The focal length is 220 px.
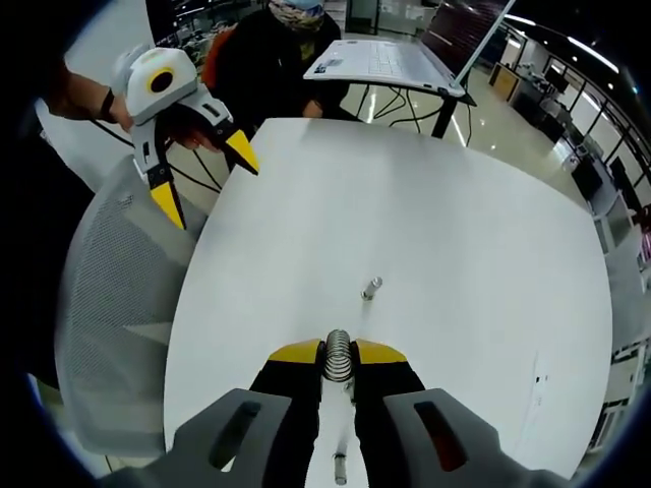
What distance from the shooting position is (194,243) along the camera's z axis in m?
0.300

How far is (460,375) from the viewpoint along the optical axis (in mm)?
208

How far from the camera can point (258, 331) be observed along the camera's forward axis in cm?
23.3

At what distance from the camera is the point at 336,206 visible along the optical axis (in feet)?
1.012

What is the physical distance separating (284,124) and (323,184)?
0.207 meters

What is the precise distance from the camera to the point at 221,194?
319 mm

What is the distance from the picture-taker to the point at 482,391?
193 millimetres

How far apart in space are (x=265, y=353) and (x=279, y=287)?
8.4 centimetres

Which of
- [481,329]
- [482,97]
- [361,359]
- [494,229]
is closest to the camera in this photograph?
[361,359]

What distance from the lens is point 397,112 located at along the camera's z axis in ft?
5.191

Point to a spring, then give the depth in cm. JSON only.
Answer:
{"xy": [338, 352], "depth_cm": 10.8}

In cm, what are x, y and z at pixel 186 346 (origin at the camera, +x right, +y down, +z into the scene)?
(-19.7, 13.1, 21.7)

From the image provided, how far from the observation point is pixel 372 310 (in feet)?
0.811

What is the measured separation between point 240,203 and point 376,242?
0.214 meters

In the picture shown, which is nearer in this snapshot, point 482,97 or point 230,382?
point 230,382

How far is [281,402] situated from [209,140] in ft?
0.815

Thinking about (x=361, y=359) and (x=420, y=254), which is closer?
(x=361, y=359)

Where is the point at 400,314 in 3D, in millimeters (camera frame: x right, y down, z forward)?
(80, 80, 245)
